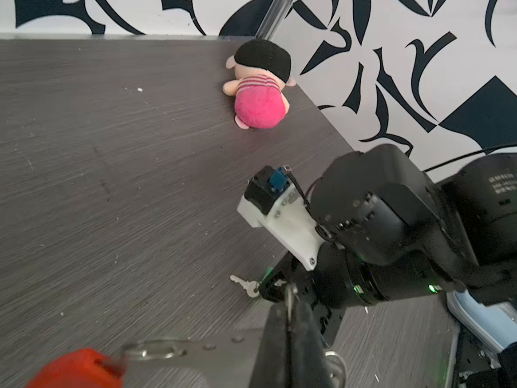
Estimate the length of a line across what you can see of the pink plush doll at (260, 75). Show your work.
True size ≈ 16.6 cm
Endpoints: (253, 127), (265, 40)
Size in the image = √((265 − 253)² + (127 − 40)²) = 88 px
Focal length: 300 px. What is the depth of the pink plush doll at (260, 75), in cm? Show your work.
Distance = focal length × true size ÷ size in the image = 300 × 16.6 ÷ 88 = 56.6 cm
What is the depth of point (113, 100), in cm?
42.0
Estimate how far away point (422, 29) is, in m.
0.63
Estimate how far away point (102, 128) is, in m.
0.39
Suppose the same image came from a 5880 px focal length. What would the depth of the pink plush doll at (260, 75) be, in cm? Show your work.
Distance = focal length × true size ÷ size in the image = 5880 × 16.6 ÷ 88 = 1109.2 cm
